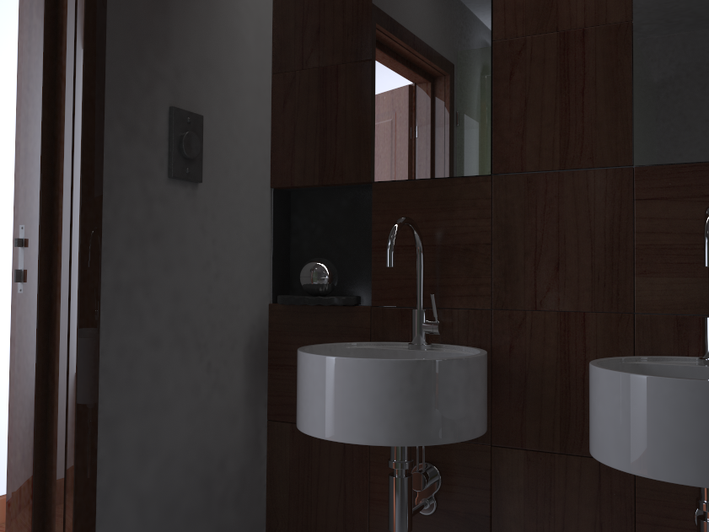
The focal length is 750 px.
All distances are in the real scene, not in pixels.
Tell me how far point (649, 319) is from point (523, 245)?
1.04ft

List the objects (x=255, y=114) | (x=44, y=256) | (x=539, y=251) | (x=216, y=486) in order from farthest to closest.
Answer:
(x=255, y=114), (x=216, y=486), (x=539, y=251), (x=44, y=256)

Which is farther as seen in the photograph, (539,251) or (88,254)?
(539,251)

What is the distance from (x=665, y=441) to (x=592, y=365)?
8.2 inches

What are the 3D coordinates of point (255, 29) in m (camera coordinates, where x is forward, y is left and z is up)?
(1.99, 0.27, 0.63)

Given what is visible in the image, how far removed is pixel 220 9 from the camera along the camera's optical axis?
6.11 feet

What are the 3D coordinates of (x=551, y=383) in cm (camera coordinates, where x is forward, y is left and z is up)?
(169, -44, -26)

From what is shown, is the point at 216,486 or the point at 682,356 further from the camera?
the point at 216,486

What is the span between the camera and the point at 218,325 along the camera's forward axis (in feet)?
6.10

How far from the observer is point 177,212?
172 centimetres

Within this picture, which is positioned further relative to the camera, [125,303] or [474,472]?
[474,472]

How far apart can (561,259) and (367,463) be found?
0.71 meters

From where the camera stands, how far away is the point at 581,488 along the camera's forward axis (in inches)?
65.3

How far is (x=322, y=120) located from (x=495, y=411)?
0.87 meters

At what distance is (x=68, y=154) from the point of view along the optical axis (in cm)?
148

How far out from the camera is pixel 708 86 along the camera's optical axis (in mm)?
1552

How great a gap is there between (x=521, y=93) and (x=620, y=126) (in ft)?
0.78

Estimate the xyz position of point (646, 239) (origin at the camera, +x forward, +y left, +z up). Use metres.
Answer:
(1.61, -0.63, 0.06)

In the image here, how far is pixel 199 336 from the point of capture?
179 centimetres

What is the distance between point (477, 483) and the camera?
1.77m

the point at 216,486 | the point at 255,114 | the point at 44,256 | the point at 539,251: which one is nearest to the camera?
the point at 44,256

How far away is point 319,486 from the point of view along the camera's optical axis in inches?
77.4

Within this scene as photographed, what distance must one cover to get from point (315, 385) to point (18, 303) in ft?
2.03
